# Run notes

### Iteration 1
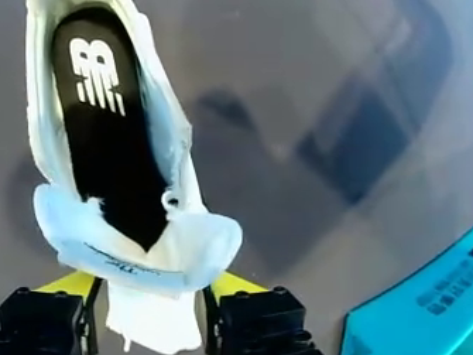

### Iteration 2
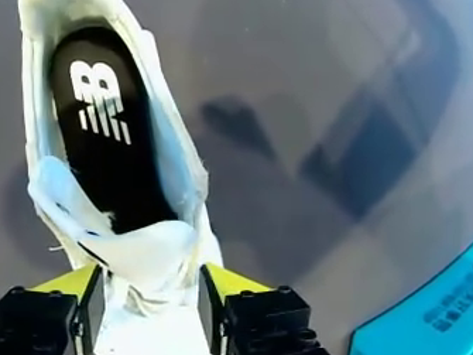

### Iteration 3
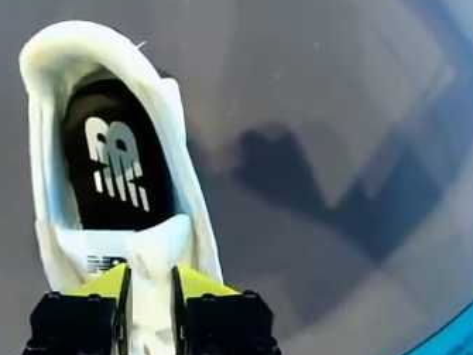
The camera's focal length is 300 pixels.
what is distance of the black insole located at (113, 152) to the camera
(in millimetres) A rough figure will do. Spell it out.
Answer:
one hundred fifty-nine millimetres
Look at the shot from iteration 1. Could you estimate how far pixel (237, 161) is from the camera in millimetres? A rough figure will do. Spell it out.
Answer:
two hundred fifty-six millimetres
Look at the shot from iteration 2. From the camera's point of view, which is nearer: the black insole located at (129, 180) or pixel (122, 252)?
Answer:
pixel (122, 252)
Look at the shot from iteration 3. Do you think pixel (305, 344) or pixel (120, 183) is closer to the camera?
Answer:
pixel (120, 183)
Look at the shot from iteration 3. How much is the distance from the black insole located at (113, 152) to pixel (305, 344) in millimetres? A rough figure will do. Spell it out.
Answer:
two hundred forty-three millimetres
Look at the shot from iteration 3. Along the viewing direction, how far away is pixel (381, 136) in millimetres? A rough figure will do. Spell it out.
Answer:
two hundred sixty millimetres
